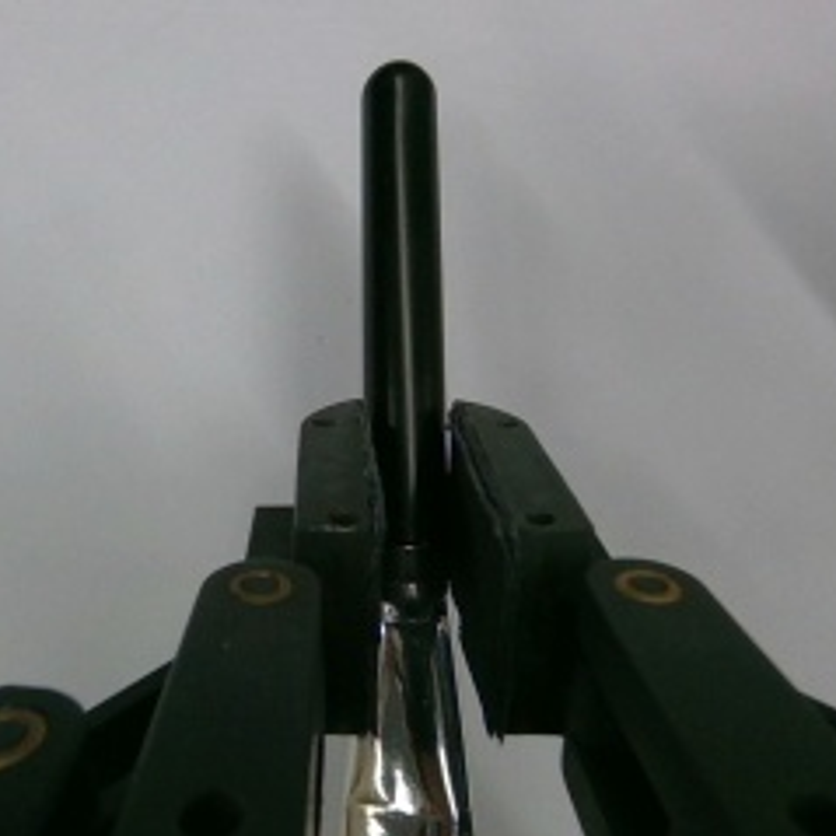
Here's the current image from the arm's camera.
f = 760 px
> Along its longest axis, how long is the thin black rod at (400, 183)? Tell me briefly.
My estimate is 6.0 cm.
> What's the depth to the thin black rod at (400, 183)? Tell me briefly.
Maybe 9.2 cm.
